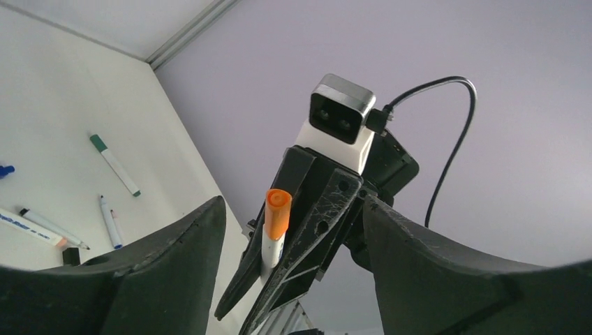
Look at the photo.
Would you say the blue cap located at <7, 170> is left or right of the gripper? Left
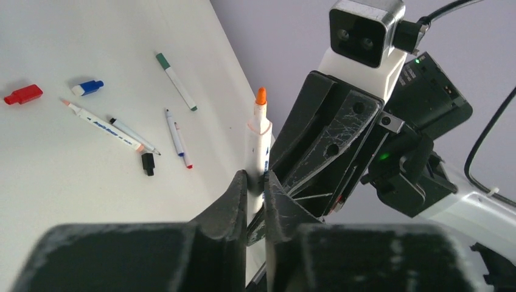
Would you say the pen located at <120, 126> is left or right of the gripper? Left
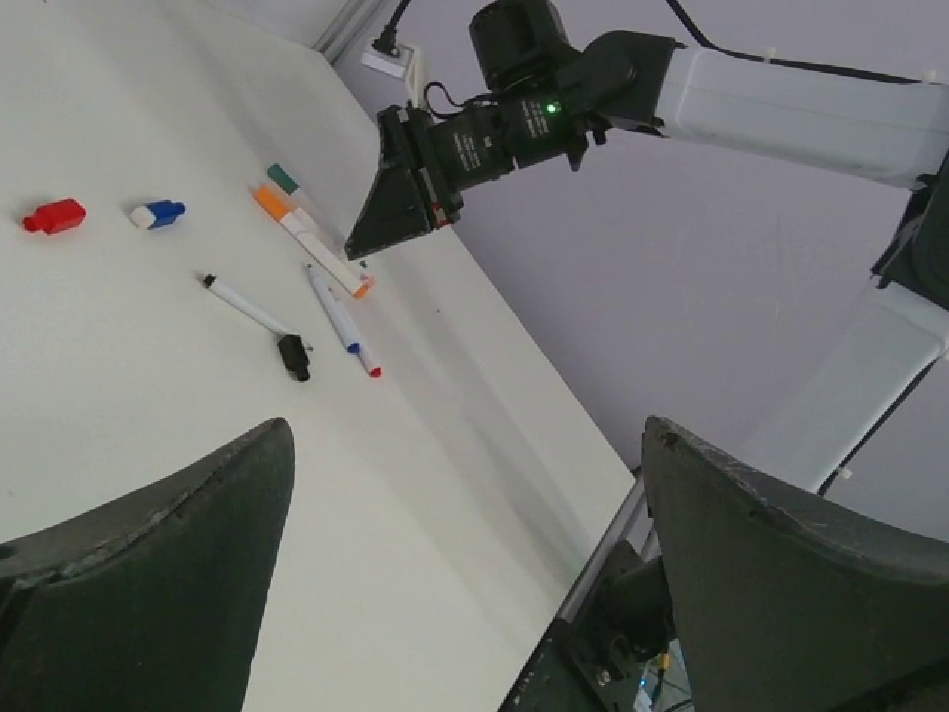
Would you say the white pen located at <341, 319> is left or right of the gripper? Left
